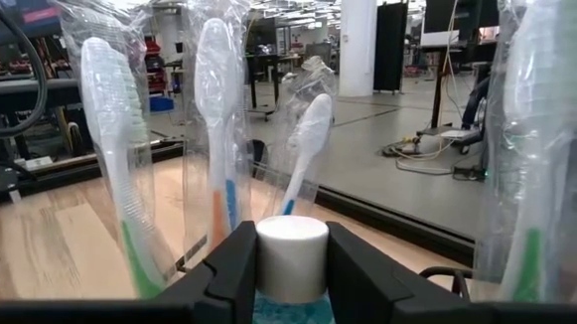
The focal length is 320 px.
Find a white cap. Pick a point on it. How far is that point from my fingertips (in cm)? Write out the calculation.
Where the fingertips would meet: at (290, 234), depth ≈ 10.9 cm
White cap: at (293, 235), depth ≈ 9.2 cm
Forward = object depth − fingertip depth = 9.2 − 10.9 = -1.7 cm
Right of the fingertips ≈ -0.1 cm
Down from the fingertips ≈ -0.3 cm
Distance = √(forward² + right² + down²) = √((-1.7)² + (-0.1)² + (-0.3)²) = 1.7 cm
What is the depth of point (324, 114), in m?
0.148
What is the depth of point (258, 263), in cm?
9.5
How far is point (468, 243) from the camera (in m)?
0.277
